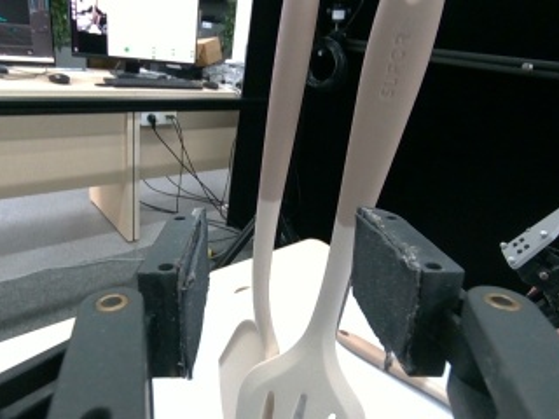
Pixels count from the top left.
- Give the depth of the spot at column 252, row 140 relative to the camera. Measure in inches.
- 63.6 in.
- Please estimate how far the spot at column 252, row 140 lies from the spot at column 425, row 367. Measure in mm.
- 1575 mm.
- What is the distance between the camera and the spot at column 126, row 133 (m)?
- 1.642 m.
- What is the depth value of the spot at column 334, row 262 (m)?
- 0.192 m.
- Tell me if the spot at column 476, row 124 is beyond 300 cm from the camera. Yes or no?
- No.
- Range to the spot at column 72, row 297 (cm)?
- 145.6 cm.
